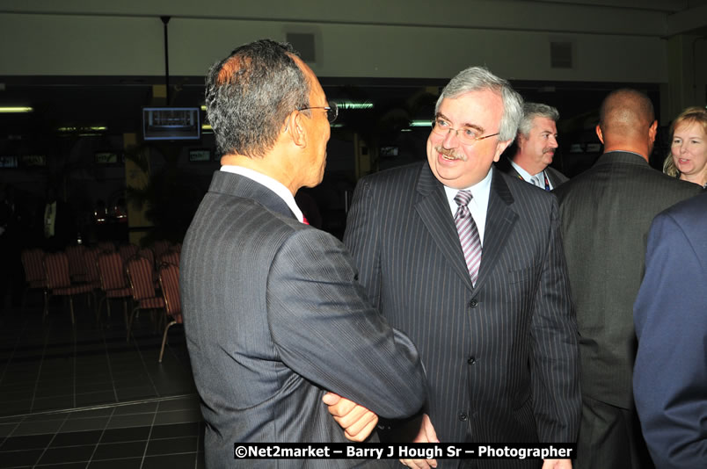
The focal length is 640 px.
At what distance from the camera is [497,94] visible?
77.7 inches

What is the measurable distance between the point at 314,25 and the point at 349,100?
1905 millimetres

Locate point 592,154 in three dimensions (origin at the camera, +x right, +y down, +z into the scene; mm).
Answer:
(9915, -3342, 26375)

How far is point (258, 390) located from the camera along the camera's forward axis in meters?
1.14

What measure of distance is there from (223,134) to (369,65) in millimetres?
9813

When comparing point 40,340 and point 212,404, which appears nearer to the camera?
point 212,404

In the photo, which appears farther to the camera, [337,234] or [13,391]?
[337,234]

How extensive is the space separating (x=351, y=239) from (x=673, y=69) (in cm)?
1241

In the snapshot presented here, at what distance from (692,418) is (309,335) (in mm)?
612

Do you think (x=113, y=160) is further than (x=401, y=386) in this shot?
Yes

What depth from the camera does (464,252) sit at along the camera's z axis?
6.20ft

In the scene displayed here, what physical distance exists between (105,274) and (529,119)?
6341 mm

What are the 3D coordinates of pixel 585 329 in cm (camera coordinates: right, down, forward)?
(88, 36, 242)

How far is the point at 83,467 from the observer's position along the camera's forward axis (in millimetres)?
3998

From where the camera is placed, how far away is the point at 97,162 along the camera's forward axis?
20.3 metres

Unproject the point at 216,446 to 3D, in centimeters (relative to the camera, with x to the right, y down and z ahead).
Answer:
(-26, 41, 122)

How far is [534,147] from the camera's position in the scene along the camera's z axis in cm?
379

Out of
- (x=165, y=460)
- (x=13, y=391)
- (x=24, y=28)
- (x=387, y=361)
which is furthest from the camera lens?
(x=24, y=28)

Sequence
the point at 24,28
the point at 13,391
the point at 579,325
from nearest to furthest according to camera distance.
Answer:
the point at 579,325 → the point at 13,391 → the point at 24,28

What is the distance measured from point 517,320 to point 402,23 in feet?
30.8

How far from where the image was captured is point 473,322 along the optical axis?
1804 millimetres

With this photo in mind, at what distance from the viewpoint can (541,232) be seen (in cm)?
193

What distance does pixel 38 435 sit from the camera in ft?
15.2
